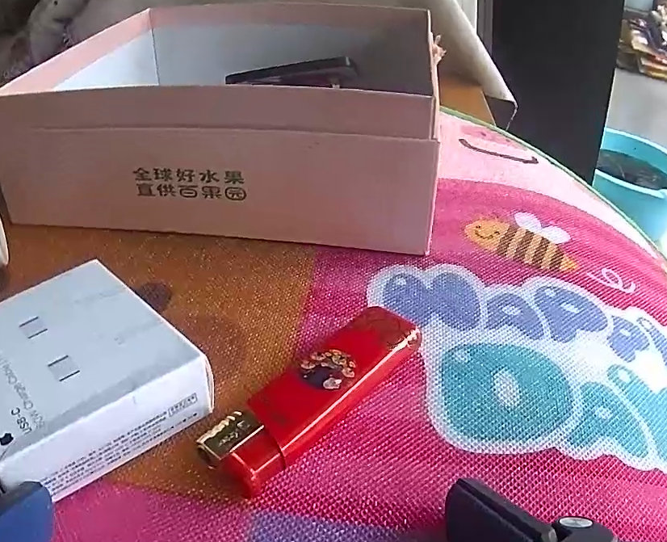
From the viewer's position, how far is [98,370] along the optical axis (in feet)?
0.51

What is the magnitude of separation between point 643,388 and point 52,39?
62.3 centimetres

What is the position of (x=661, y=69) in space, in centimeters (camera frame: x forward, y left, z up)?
(268.9, -172.9, 107.7)

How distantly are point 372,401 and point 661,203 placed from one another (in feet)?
4.18

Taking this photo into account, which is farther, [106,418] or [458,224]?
[458,224]

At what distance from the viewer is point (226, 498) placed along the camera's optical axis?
150 mm

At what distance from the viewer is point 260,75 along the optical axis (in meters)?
0.37

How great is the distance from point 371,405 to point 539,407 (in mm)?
55

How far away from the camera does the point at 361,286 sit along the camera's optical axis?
0.23 meters

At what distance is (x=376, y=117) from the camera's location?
8.58 inches

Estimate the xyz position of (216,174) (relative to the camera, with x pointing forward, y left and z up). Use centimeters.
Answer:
(23.8, 4.6, 4.0)

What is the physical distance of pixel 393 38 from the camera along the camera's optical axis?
1.241 feet

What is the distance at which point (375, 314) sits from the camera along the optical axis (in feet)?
0.67

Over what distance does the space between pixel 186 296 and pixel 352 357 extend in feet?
0.24

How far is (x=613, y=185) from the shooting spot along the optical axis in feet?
3.97

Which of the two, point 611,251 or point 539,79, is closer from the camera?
point 611,251

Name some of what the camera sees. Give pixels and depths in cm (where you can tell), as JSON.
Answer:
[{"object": "red lighter", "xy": [312, 401], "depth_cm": 17.0}, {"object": "white USB-C cable box", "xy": [77, 373]}, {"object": "blue basin", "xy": [643, 187]}]

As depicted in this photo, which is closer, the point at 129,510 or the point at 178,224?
the point at 129,510
